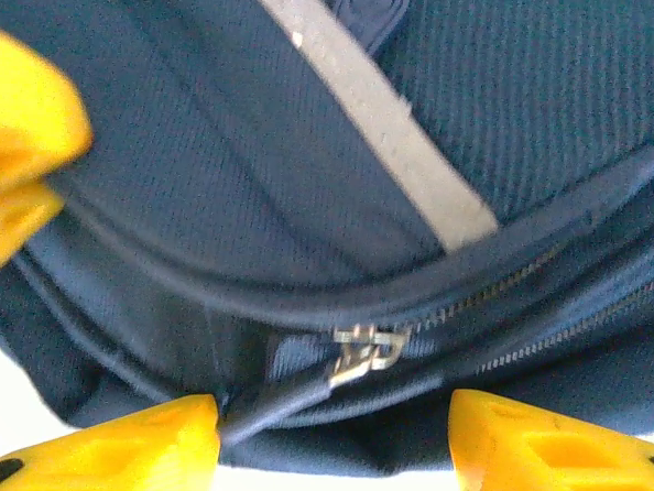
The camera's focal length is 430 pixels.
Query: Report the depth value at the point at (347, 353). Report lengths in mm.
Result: It's 81 millimetres away.
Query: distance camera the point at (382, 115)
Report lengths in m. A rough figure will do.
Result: The point at (382, 115) sits about 0.08 metres away.
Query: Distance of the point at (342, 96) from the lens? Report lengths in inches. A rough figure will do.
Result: That's 3 inches.
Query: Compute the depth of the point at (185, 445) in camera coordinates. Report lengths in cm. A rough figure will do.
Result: Maybe 8 centimetres.
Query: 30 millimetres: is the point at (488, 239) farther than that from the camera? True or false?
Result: True
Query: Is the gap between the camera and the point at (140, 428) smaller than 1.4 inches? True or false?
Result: False
